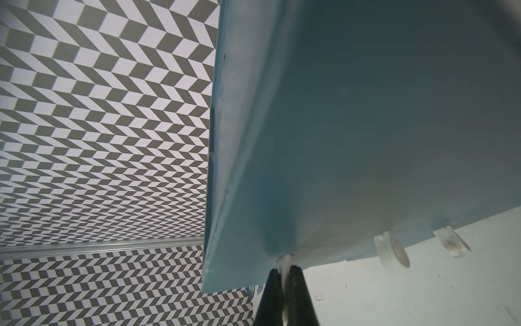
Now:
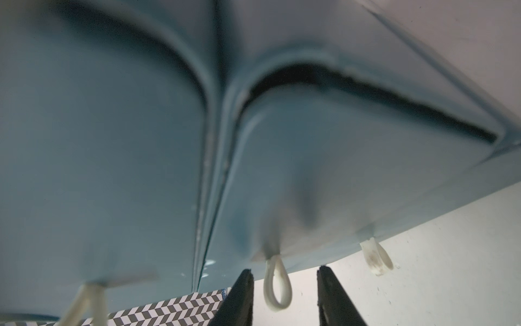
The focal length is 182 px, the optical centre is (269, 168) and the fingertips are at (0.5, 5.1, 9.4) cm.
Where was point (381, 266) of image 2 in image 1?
[461, 249]
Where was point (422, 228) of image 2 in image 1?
[506, 215]
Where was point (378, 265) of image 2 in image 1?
[457, 248]
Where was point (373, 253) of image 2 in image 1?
[451, 238]
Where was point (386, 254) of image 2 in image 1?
[461, 239]
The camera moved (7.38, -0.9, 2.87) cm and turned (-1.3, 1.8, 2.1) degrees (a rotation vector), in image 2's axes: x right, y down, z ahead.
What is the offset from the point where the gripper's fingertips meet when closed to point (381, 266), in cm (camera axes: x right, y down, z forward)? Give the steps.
Match in image 1: (461, 249)
Lens distortion: small
Corrected for the turn = (461, 249) rotated by (1.3, -1.8, -2.1) degrees = (450, 235)
Parallax in x = 450 - 381 = 69 px
Pixels from centre = 450 - 269 = 181 px
Depth = (focal length * move right - pixels from centre * move ahead) / parallax = (182 * 7.38 - 181 * 2.87) / 69 = (1343.16 - 519.47) / 69 = 823.69 / 69 = 11.9 cm
Right of the camera: about 7.3 cm
Down from the camera: about 5.9 cm
Offset = (right, down, depth) - fingertips = (7.3, 5.9, 11.9) - (0.5, 5.1, 9.4) = (6.8, 0.8, 2.5) cm
Would the fingertips close on that exact spot? no
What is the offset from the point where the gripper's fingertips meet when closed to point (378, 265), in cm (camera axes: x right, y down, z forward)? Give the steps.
Match in image 1: (457, 248)
Lens distortion: small
Corrected for the turn = (457, 248) rotated by (1.3, -1.8, -2.1) degrees = (447, 234)
Parallax in x = 447 - 378 = 69 px
Pixels from centre = 447 - 269 = 178 px
Depth = (focal length * move right - pixels from centre * move ahead) / parallax = (182 * 7.38 - 178 * 2.87) / 69 = (1343.16 - 510.86) / 69 = 832.3 / 69 = 12.1 cm
Right of the camera: about 7.2 cm
Down from the camera: about 5.9 cm
Offset = (right, down, depth) - fingertips = (7.2, 5.9, 12.1) - (0.5, 5.1, 9.4) = (6.7, 0.8, 2.7) cm
Would the fingertips close on that exact spot? no
